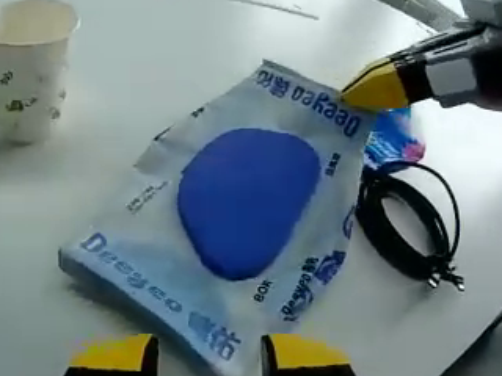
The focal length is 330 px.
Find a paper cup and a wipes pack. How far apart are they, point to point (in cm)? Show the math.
Paper cup: pixel (21, 35), depth ≈ 17.7 cm
Wipes pack: pixel (220, 242), depth ≈ 17.5 cm
Offset in the image plane ≈ 18.6 cm
Depth offset = 17.7 - 17.5 = 0.2 cm
Distance = √(offset in the image plane² + depth offset²) = √(18.6² + 0.2²) = 18.6 cm
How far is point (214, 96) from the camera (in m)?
0.28
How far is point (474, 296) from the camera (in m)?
0.22
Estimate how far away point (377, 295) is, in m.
0.20
